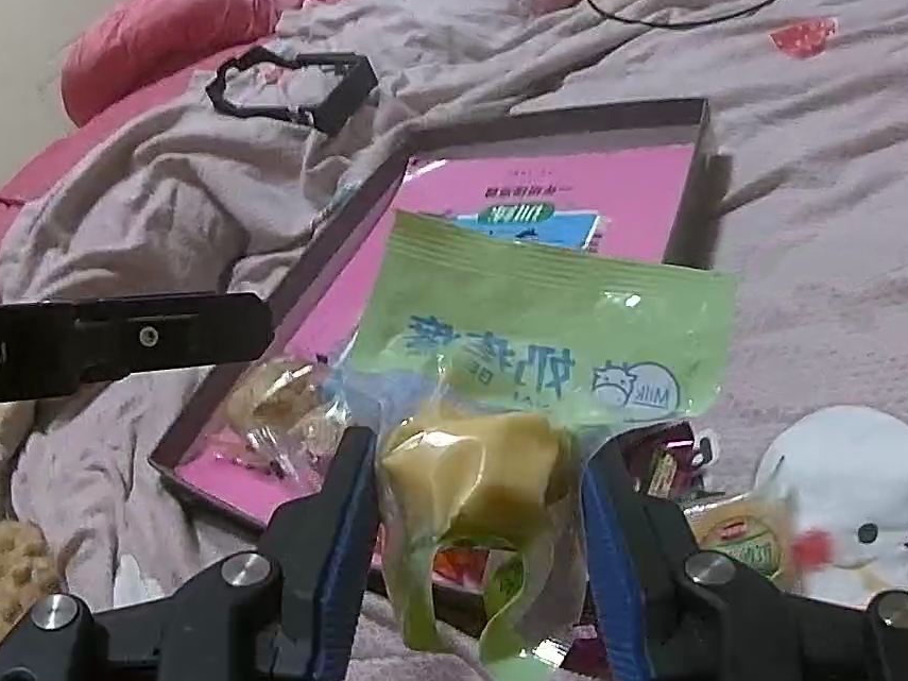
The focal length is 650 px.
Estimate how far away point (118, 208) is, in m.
0.466
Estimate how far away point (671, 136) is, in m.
0.378
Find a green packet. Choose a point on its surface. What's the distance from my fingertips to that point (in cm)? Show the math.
Where the fingertips would meet: at (485, 455), depth ~ 12.9 cm
Green packet: at (572, 337), depth ~ 13.4 cm
Forward = object depth - fingertip depth = 13.4 - 12.9 = 0.5 cm
Right of the fingertips ~ 1.8 cm
Down from the fingertips ~ -2.4 cm
Straight-line distance = sqrt(forward**2 + right**2 + down**2) = sqrt(0.5**2 + 1.8**2 + (-2.4)**2) = 3.0 cm
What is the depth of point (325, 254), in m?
0.412
